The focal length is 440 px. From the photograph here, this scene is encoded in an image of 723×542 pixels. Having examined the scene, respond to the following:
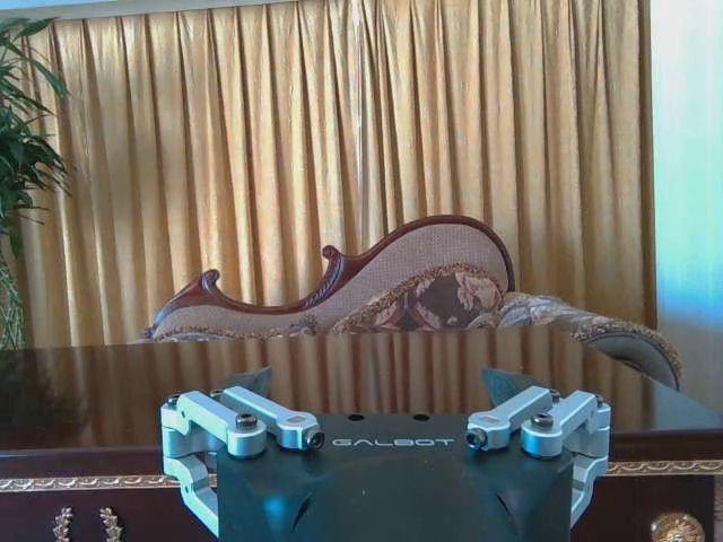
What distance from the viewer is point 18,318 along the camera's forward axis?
6.734 ft

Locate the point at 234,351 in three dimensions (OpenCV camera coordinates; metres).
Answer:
(-0.206, 0.131, 0.748)

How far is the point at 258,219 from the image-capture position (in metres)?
2.54

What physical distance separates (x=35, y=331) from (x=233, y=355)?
2.55m

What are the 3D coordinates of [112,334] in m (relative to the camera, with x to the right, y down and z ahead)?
(-1.434, 0.355, 2.581)

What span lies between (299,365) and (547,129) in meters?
2.35

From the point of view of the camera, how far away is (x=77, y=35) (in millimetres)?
2496

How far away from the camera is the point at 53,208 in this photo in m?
2.56

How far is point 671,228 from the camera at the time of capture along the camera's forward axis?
193.8cm

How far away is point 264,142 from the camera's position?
2494 mm

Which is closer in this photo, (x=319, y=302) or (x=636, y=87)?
(x=319, y=302)

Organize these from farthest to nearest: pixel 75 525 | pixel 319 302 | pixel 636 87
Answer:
1. pixel 636 87
2. pixel 319 302
3. pixel 75 525

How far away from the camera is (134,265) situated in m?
2.60

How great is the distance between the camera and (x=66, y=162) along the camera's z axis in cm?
253.6

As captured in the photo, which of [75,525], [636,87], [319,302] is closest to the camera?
[75,525]

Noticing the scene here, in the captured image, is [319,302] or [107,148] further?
[107,148]

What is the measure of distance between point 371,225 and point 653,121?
1435 millimetres

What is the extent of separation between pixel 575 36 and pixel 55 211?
3.12 metres

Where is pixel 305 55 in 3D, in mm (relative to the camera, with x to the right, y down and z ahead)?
(-284, -1224, 2457)

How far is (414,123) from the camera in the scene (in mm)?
2491

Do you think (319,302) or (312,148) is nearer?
(319,302)

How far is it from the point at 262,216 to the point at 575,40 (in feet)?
6.55

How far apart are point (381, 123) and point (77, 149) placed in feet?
5.78
